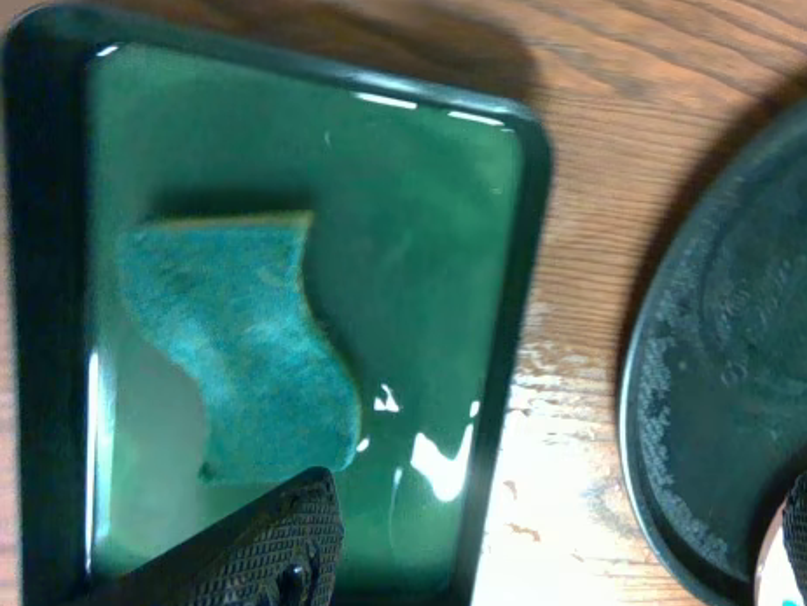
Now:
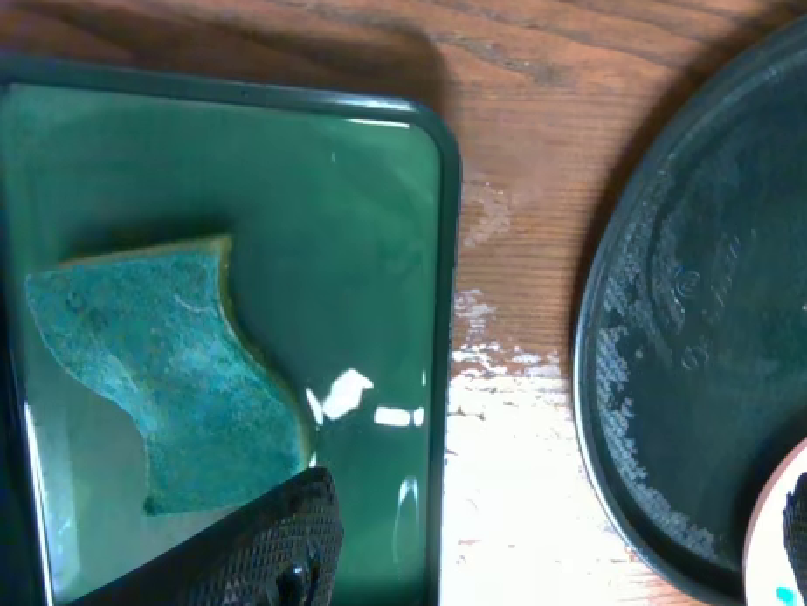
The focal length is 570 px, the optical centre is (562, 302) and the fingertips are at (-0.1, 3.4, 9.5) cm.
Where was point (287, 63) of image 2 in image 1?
[385, 49]
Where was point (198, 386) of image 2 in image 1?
[268, 359]
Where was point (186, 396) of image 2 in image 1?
[256, 367]
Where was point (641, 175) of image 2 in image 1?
[712, 194]
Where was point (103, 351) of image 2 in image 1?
[182, 316]
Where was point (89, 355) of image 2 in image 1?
[168, 318]
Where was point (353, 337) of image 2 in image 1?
[418, 324]
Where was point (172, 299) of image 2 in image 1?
[255, 271]
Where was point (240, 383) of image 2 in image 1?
[308, 359]
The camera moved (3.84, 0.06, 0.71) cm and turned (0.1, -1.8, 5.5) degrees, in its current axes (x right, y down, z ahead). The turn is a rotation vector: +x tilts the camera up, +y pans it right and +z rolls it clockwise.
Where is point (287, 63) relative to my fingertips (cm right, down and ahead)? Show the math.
Match in image 1: (385, 49)
Lens distortion: small
With the camera's turn undone = (385, 49) rotated by (-0.1, 1.8, -5.5) degrees = (382, 70)
Shift in x = 382 - 287 = 95 px
Pixels from centre = 382 - 562 = -180 px
Depth = (focal length * move right - pixels from centre * move ahead) / shift = (570 * 3.84 - (-180) * 0.71) / 95 = (2188.8 - (-127.8)) / 95 = 2316.6 / 95 = 24.4 cm
Right of the camera = (x - centre x) * depth / focal length = (287 - 562) * 24.4 / 570 = -11.8 cm
Down from the camera = (y - centre y) * depth / focal length = (63 - 302) * 24.4 / 570 = -10.2 cm
From the fingertips = (right, down, depth) - fingertips = (-11.8, -10.2, 24.4) - (-0.1, 3.4, 9.5) = (-11.7, -13.6, 14.9) cm
Would closing now pinch that exact spot? no
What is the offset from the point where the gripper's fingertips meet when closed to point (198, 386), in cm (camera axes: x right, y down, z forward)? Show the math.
Match in image 1: (268, 359)
Lens distortion: small
With the camera's turn undone = (268, 359) rotated by (-0.1, 1.8, -5.5) degrees = (297, 386)
Shift in x = 297 - 198 = 99 px
Pixels from centre = 297 - 562 = -265 px
Depth = (focal length * move right - pixels from centre * move ahead) / shift = (570 * 3.84 - (-265) * 0.71) / 99 = (2188.8 - (-188.15)) / 99 = 2376.95 / 99 = 24.0 cm
Right of the camera: about -15.6 cm
Down from the camera: about 3.6 cm
From the fingertips = (right, down, depth) - fingertips = (-15.6, 3.6, 24.0) - (-0.1, 3.4, 9.5) = (-15.5, 0.2, 14.5) cm
Would closing now pinch that exact spot? no
